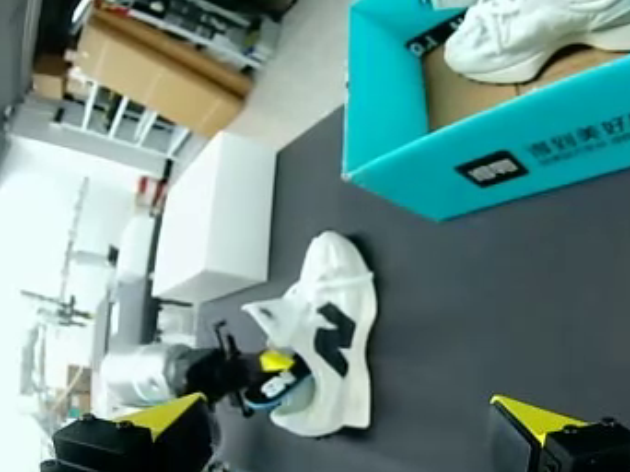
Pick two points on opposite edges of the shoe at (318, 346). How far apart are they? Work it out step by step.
Real size ≈ 23.6 cm
Edges: (302, 263), (335, 430)
Size in the image = √((335 − 302)² + (430 − 263)²) = 170 px
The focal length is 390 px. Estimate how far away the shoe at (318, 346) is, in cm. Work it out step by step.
Depth = focal length × real size ÷ size in the image = 390 × 23.6 ÷ 170 = 54.1 cm
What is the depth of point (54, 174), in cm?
375.6
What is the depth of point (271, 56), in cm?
313.3
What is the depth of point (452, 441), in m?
0.40
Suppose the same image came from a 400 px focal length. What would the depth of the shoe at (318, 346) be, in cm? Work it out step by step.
Depth = focal length × real size ÷ size in the image = 400 × 23.6 ÷ 170 = 55.5 cm
